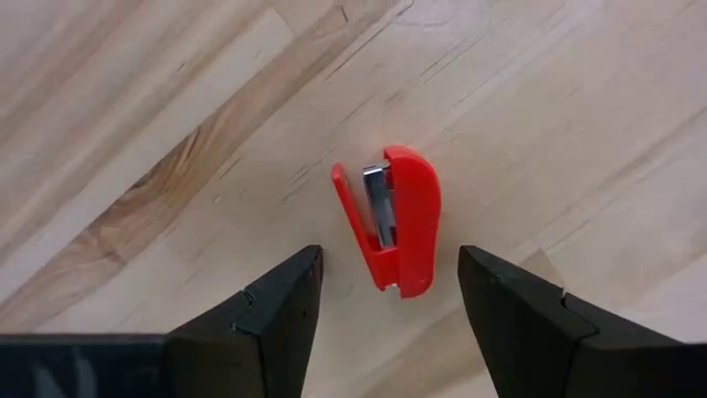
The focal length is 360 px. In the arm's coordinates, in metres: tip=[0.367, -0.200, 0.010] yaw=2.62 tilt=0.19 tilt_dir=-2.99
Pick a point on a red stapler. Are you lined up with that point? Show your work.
Red stapler: at (394, 220)
Where the gripper would land: (389, 264)
Offset right in the picture ≈ -0.002 m
Offset up in the picture ≈ 0.017 m
Picture right, in the arm's axes = (cos(yaw), sin(yaw)) = (cos(2.62), sin(2.62)) = (-0.867, 0.498)
Picture up, in the arm's axes = (-sin(yaw), cos(yaw)) = (-0.498, -0.867)
Move = offset right × picture right + offset up × picture up = -0.002 × (-0.867, 0.498) + 0.017 × (-0.498, -0.867) = (-0.007, -0.016) m
Goal = tip + move = (0.367, -0.200) + (-0.007, -0.016) = (0.360, -0.216) m
Length of the move = √((-0.007)² + (-0.016)²) = 0.017 m
Lined up (within 0.02 m)? 0.017 < 0.02, so yes
